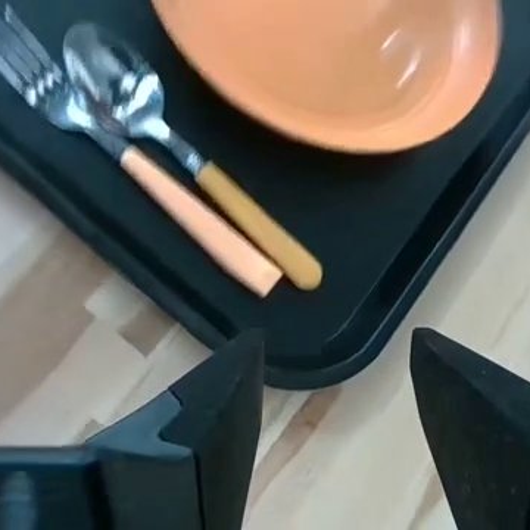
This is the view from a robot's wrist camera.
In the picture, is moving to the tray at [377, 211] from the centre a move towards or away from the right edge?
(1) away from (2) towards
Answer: 2
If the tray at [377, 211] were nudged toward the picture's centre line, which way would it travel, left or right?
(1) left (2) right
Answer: 1
